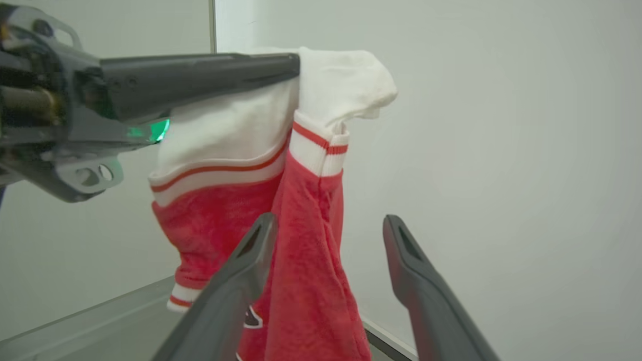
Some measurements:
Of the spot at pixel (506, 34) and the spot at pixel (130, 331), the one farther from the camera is the spot at pixel (130, 331).
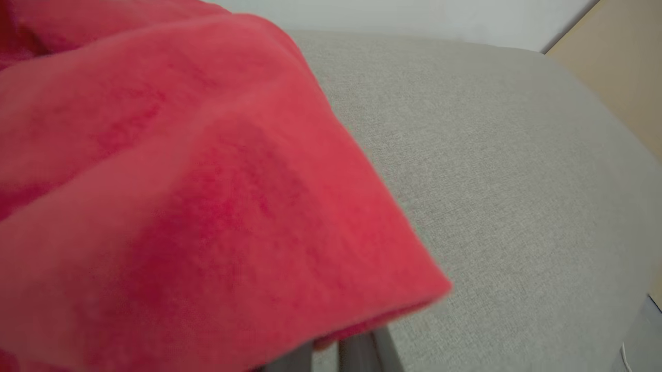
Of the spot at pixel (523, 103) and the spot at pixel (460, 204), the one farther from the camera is the spot at pixel (523, 103).
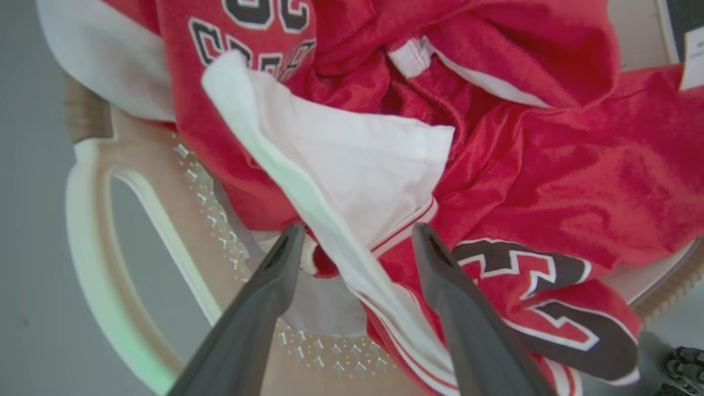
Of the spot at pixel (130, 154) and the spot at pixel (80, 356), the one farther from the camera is the spot at pixel (80, 356).
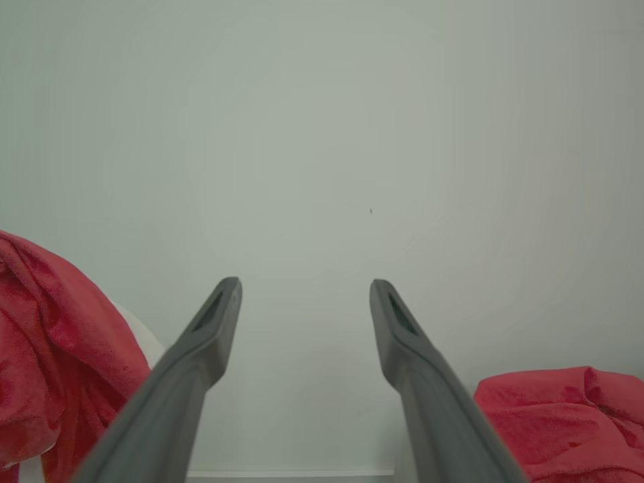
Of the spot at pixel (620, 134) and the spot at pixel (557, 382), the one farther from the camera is the spot at pixel (620, 134).
